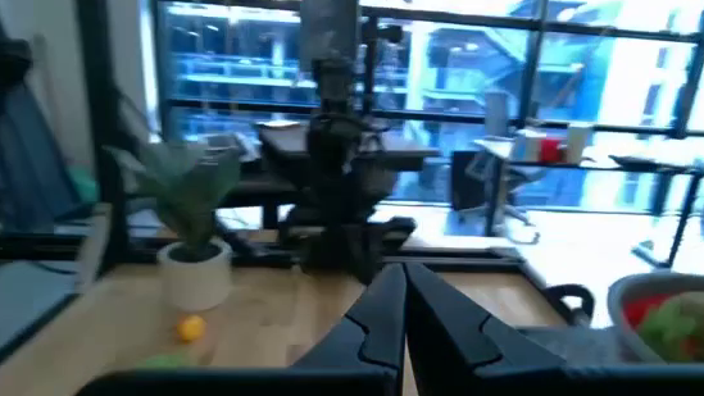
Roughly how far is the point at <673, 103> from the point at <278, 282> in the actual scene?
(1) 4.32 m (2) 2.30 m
1
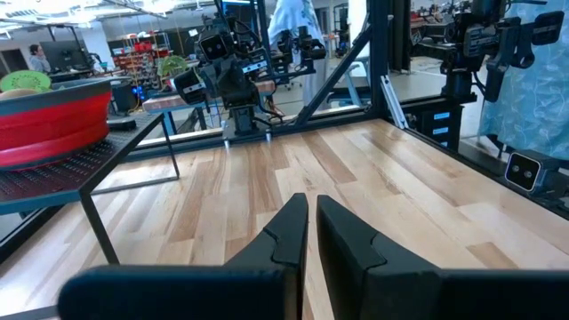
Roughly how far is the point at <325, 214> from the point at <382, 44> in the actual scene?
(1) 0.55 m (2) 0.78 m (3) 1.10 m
2
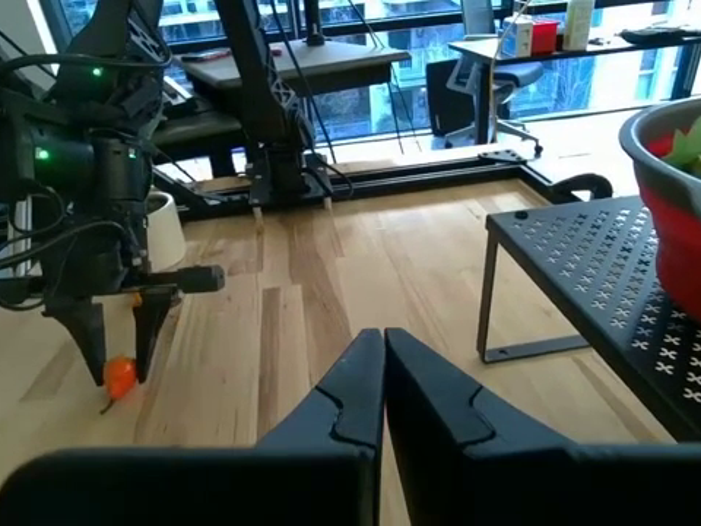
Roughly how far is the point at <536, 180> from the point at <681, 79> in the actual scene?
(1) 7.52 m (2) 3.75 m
2
